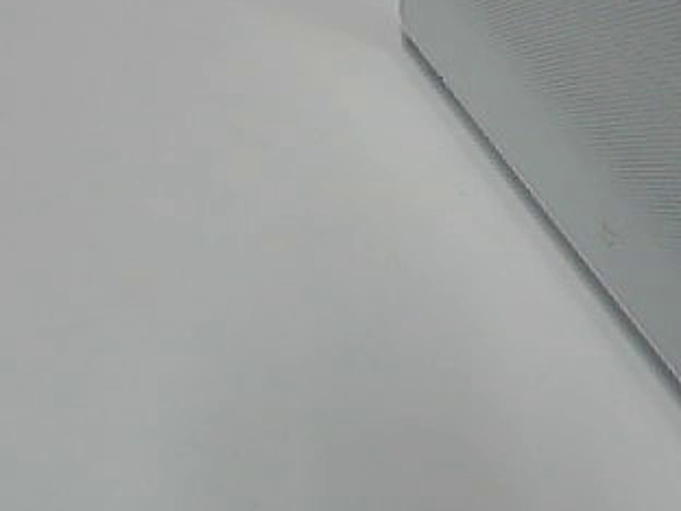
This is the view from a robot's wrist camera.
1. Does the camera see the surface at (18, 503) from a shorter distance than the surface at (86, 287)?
yes
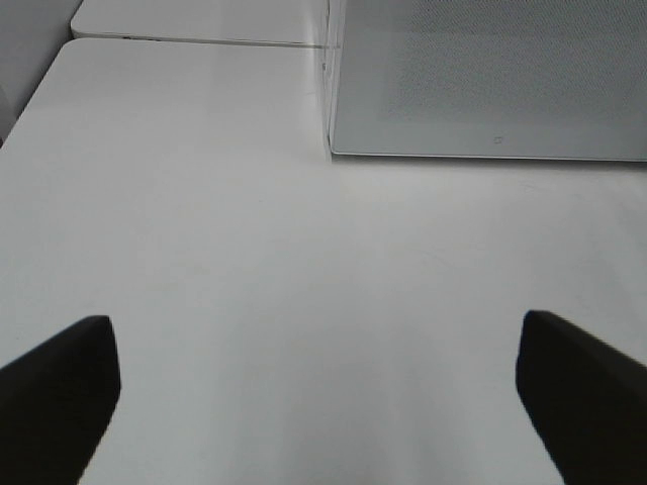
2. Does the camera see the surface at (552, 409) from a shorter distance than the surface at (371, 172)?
yes
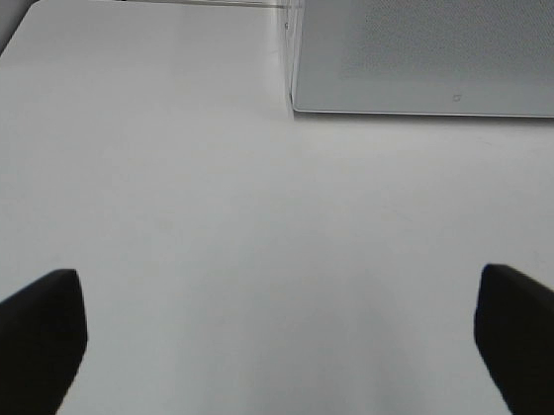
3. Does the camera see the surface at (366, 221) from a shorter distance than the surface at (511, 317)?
no
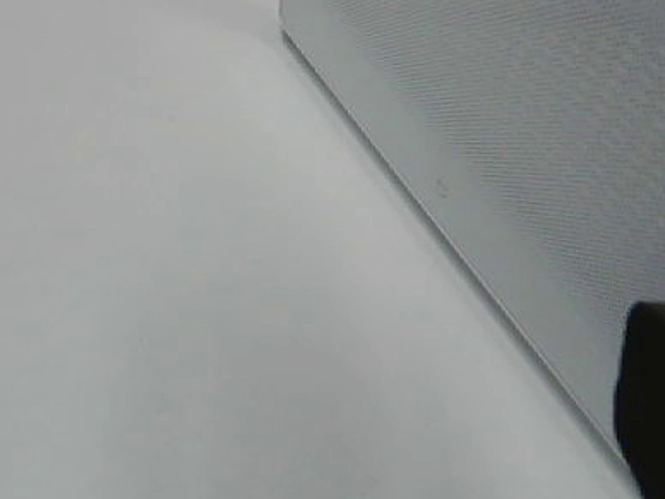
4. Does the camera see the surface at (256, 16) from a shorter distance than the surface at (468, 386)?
no
